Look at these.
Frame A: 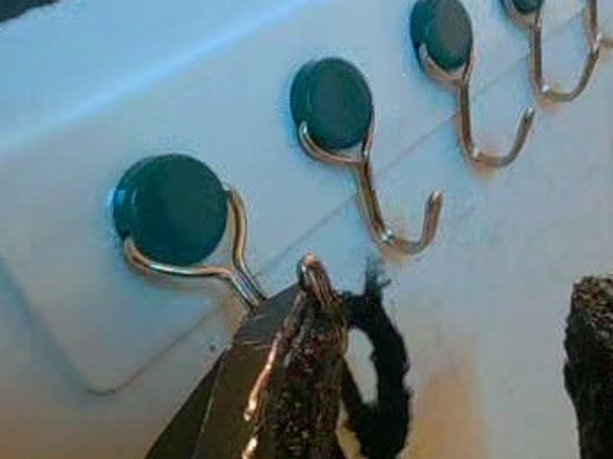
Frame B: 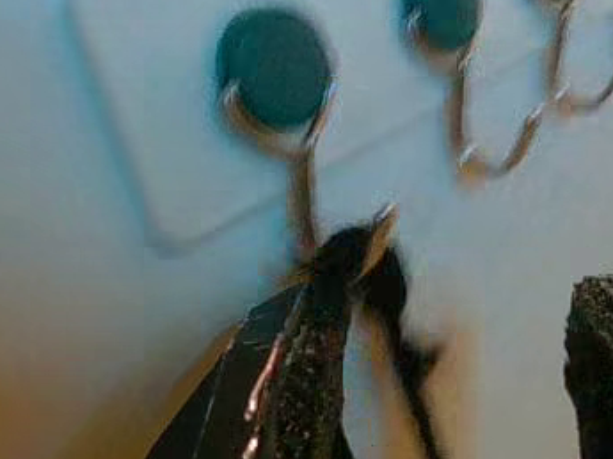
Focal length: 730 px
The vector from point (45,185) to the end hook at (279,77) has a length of 36 millimeters.
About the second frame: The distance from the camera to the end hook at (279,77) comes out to 107 millimeters.
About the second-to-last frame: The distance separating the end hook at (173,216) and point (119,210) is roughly 8 millimeters.
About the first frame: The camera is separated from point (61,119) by 108 millimeters.
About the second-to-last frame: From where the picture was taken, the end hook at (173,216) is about 116 millimeters away.
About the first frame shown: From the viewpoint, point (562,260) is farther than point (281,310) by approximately 113 millimeters.
